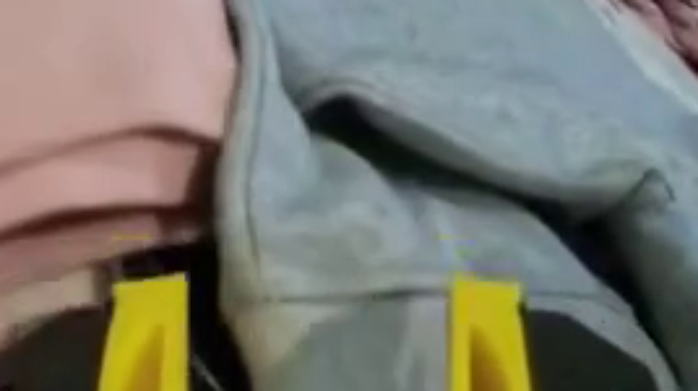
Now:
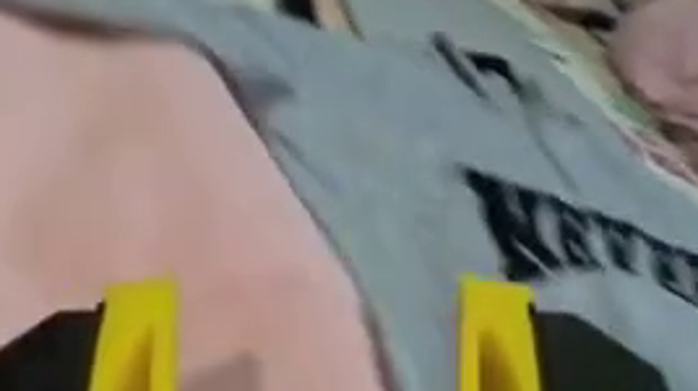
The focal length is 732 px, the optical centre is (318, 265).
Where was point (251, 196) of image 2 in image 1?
out of view
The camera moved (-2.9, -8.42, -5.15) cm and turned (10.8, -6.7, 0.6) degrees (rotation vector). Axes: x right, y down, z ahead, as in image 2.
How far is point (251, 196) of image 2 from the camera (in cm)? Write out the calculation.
Same point in image 1: out of view, so can't triangulate
Estimated depth ≈ 34.4 cm
